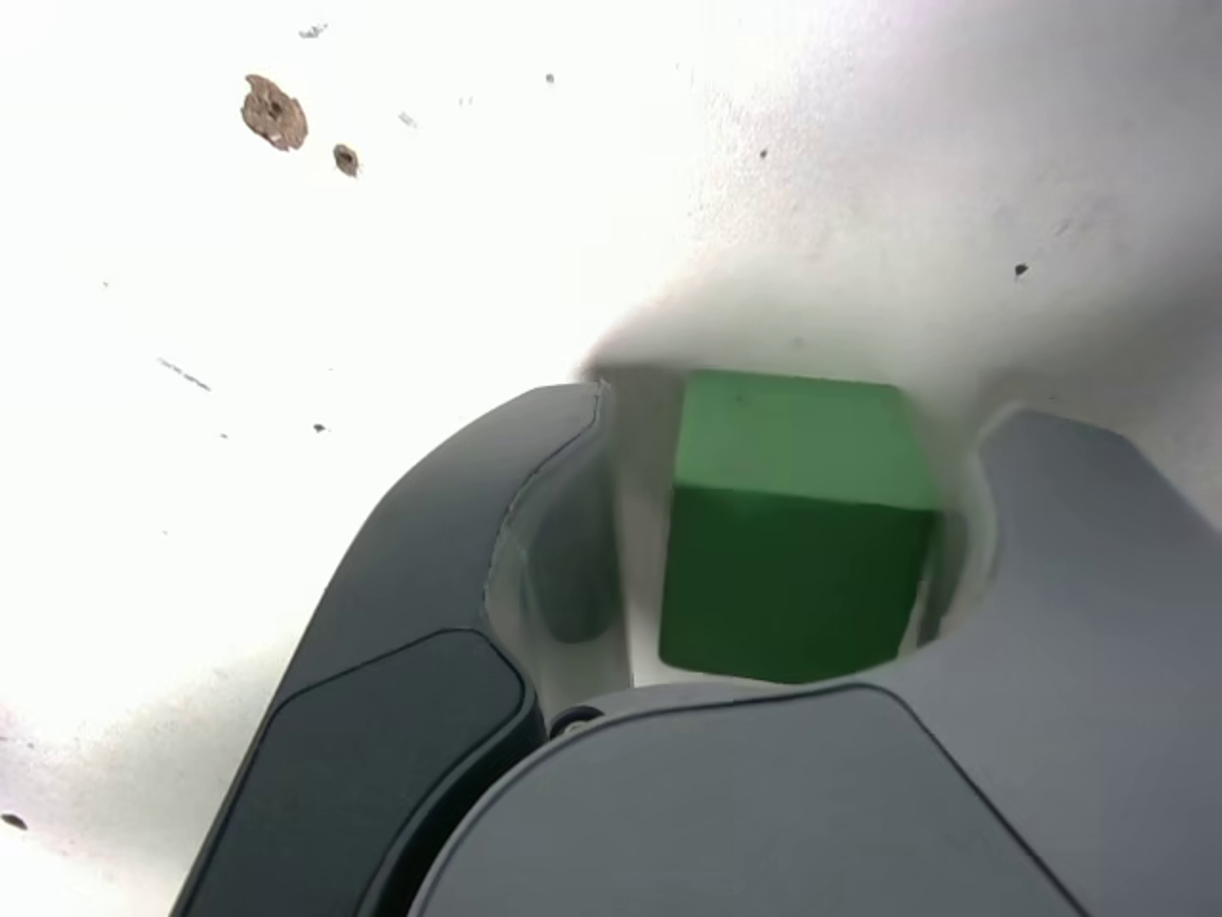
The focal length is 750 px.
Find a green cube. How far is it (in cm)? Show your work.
Pixel: (791, 518)
Edge pixels: (670, 519), (934, 542)
Span in pixels = √((934 − 670)² + (542 − 519)²) = 265 px
Physical span ≈ 4.0 cm
Depth = focal length × physical span ÷ span in pixels = 750 × 4.0 ÷ 265 = 11.3 cm
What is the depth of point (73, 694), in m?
0.242
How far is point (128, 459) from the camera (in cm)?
18.2
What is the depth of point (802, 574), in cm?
11.6
